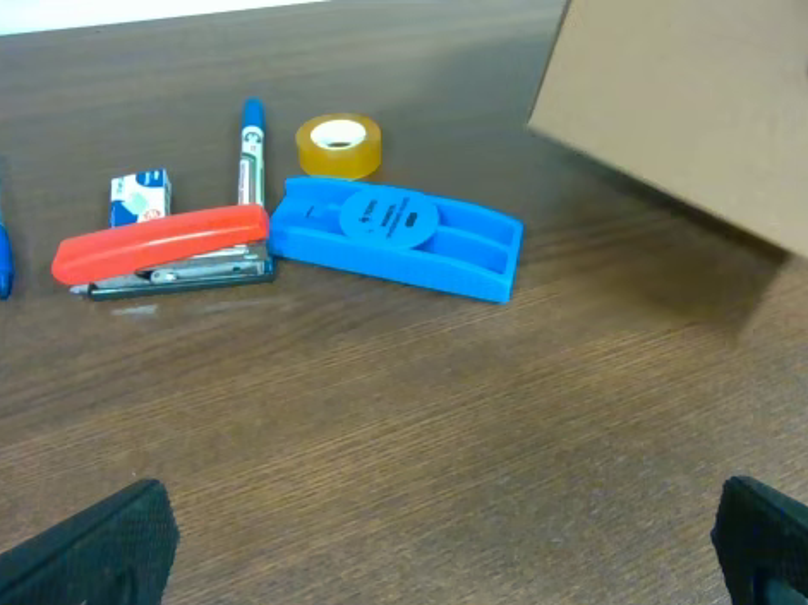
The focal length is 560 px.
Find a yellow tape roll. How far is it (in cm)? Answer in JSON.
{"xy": [338, 137], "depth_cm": 36.3}
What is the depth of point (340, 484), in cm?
23.1
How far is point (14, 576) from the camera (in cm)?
6.3
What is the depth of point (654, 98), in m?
0.257
